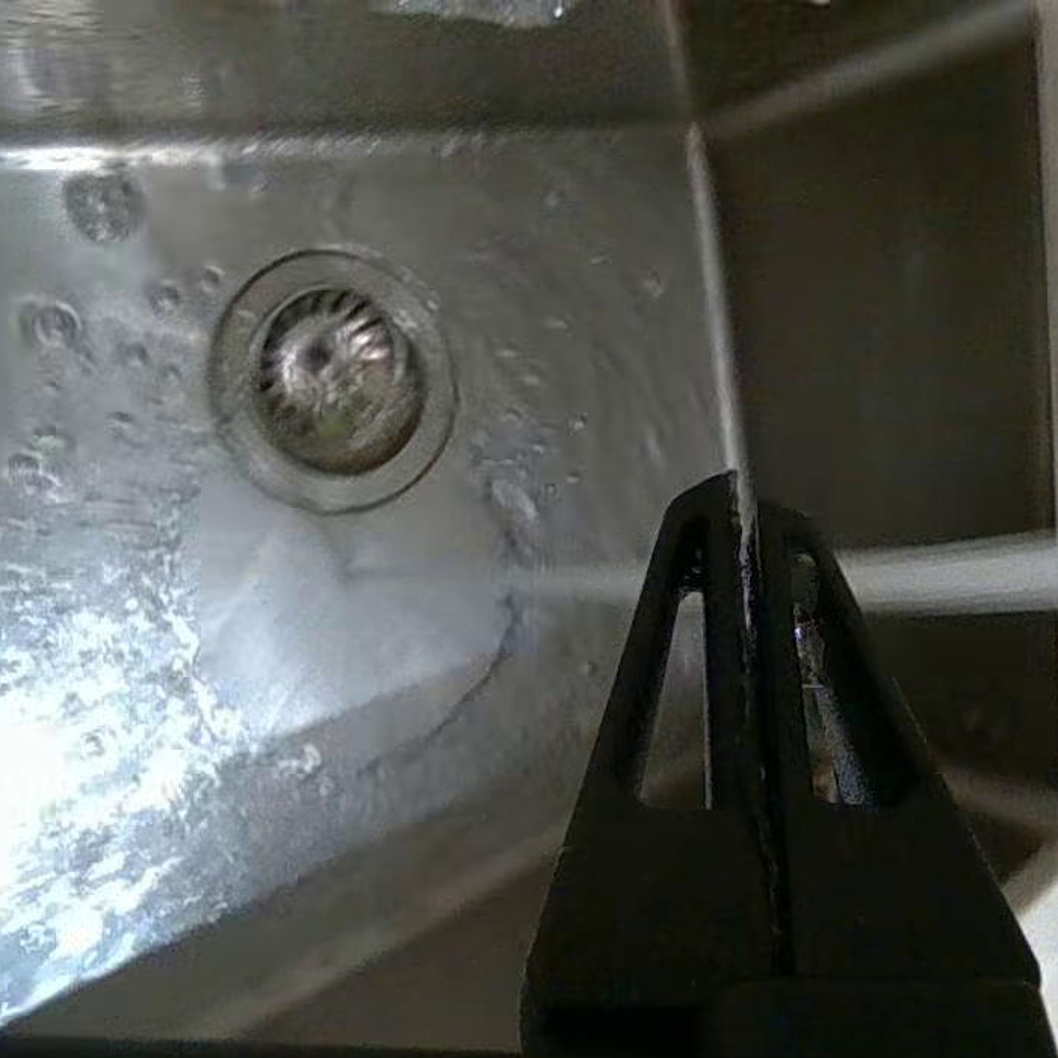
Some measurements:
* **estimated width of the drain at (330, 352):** 116 millimetres
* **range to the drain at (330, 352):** 462 millimetres
